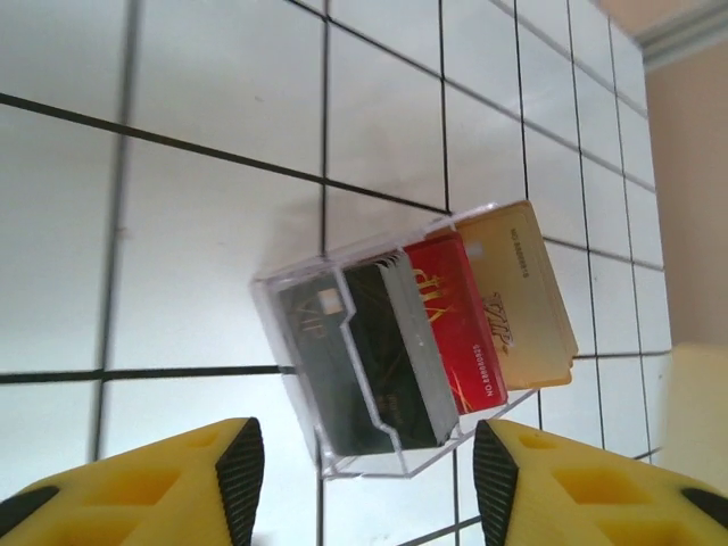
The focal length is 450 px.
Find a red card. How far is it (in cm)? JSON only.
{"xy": [444, 275], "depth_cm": 21.6}
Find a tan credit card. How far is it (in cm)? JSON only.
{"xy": [535, 338], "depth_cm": 22.9}
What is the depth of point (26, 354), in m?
0.157
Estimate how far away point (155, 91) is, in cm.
19.6
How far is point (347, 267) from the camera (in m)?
0.193
